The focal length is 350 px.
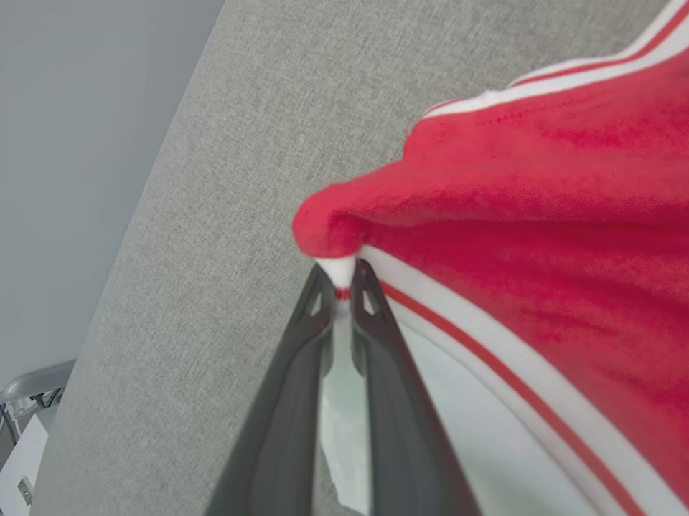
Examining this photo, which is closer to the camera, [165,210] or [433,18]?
[433,18]

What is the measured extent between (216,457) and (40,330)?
44.3cm

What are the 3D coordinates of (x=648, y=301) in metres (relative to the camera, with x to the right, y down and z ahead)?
(0.090, 0.013, 0.105)

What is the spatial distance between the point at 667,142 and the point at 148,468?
0.264m

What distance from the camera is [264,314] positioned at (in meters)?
0.162

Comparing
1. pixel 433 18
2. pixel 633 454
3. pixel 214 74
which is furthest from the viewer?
pixel 214 74

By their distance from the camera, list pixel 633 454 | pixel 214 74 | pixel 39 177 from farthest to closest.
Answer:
pixel 39 177 → pixel 214 74 → pixel 633 454

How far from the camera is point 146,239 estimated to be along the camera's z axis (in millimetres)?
195

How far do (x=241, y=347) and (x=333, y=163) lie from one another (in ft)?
0.316

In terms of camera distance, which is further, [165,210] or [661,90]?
[165,210]

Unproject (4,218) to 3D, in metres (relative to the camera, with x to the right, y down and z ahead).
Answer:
(-0.345, -0.040, 0.328)

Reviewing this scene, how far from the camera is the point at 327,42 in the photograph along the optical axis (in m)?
0.156

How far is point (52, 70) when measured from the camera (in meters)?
0.289

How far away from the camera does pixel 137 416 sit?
190 mm

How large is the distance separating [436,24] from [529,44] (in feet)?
0.121

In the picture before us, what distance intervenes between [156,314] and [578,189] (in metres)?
0.196

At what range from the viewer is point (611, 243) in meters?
0.107

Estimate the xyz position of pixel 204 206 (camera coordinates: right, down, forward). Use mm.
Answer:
(-73, -27, 179)

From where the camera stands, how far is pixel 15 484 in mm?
539

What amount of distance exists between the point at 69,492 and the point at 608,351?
1.000ft

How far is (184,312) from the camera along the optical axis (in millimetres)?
180

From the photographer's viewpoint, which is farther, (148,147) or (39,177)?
(148,147)

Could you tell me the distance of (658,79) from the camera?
107mm
